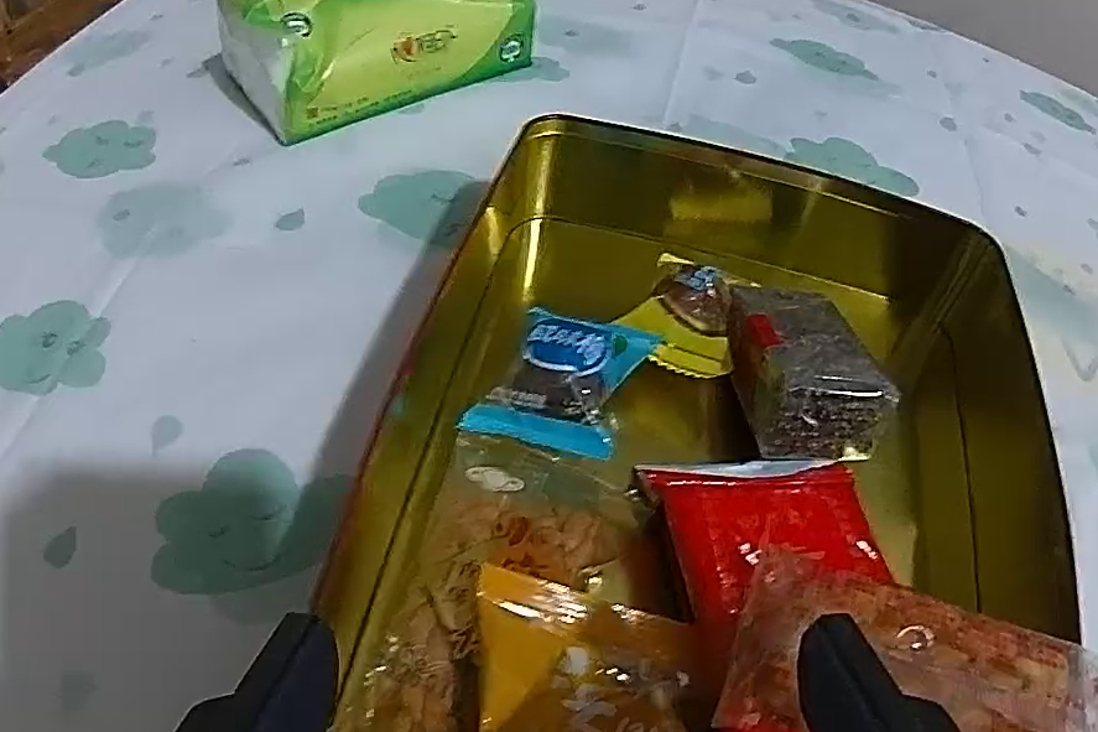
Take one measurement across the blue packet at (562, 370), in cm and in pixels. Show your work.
Real size ≈ 4.0 cm
Edges: (545, 447), (574, 317)
Size in pixels = √((574 - 545)² + (447 - 317)²) = 133 px
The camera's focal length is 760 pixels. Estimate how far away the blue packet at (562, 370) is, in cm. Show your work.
Distance from the camera = focal length · real size / size in pixels = 760 · 4.0 / 133 = 22.9 cm
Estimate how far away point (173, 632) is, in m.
0.18
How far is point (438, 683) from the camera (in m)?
0.16
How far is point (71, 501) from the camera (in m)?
0.20
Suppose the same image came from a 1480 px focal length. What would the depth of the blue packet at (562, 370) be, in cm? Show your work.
Distance from the camera = focal length · real size / size in pixels = 1480 · 4.0 / 133 = 44.5 cm
